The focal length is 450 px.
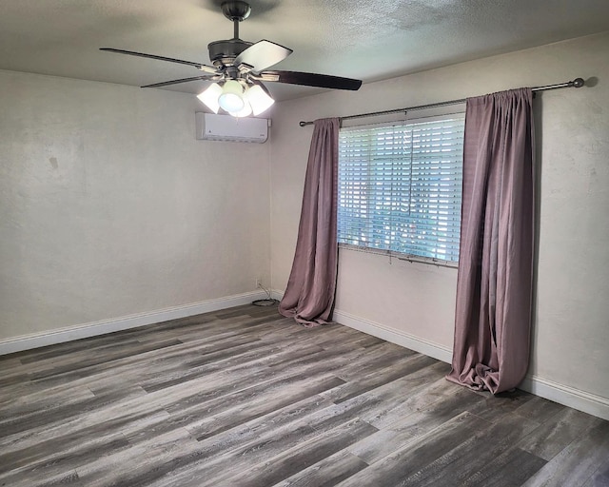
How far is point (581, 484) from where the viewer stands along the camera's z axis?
7.44 feet

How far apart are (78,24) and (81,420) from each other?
2.35 metres

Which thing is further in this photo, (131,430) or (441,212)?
(441,212)

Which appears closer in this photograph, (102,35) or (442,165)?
(102,35)

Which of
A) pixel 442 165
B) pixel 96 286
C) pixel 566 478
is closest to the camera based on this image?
pixel 566 478

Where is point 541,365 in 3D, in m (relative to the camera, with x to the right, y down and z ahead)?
(1.65, 0.85, 3.14)

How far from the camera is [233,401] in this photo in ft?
10.1

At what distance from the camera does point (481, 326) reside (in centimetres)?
328

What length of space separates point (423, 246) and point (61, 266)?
3218 millimetres

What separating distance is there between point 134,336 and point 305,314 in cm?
169

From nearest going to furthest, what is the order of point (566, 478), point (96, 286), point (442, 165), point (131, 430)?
point (566, 478) < point (131, 430) < point (442, 165) < point (96, 286)

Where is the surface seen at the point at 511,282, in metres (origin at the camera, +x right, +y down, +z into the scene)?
(1.40, 0.26, 3.07)

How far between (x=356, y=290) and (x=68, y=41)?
10.3 ft

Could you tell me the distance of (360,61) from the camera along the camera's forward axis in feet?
10.8

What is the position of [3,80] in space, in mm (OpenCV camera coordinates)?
(-2426, -1314, 3639)

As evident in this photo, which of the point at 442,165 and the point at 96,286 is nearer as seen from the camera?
the point at 442,165

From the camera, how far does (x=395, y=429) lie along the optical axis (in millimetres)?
2748

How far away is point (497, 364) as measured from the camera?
10.6ft

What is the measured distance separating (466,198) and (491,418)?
154 cm

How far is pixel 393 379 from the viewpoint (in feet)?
11.3

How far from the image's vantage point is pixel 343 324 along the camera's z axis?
464 centimetres

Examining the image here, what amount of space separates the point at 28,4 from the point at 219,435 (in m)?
2.50

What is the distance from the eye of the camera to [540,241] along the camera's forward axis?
308 cm
